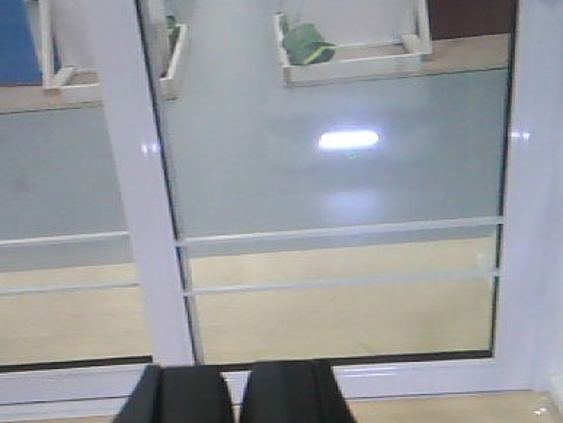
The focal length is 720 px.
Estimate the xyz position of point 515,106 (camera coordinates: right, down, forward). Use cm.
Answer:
(38.4, -17.1, 121.6)

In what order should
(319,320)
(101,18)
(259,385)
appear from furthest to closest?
(319,320) → (101,18) → (259,385)

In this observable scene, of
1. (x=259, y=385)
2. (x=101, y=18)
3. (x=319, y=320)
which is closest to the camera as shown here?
(x=259, y=385)

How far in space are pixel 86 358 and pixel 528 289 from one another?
880 mm

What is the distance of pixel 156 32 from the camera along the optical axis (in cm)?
113.1

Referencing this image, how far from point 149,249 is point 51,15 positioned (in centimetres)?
43.6

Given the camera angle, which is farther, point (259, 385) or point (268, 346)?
point (268, 346)

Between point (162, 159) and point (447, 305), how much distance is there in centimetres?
63.1

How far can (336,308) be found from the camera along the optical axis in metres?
1.426

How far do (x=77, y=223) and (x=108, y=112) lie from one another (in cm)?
23.2

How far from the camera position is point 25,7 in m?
1.117

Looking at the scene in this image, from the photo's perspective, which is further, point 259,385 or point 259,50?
point 259,50

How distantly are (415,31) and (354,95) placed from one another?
13.8 centimetres

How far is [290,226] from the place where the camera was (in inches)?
52.48

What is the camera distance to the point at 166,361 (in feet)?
4.707

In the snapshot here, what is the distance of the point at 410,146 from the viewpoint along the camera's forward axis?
50.02 inches

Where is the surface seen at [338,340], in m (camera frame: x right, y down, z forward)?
(0.118, 0.266, 1.469)

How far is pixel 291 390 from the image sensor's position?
0.338 feet

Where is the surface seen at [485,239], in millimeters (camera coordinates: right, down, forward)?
(377, 53, 1355)

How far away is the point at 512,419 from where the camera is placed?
1.436 meters

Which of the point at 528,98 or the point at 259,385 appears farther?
the point at 528,98

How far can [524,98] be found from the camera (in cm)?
121.0

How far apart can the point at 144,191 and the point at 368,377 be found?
618mm
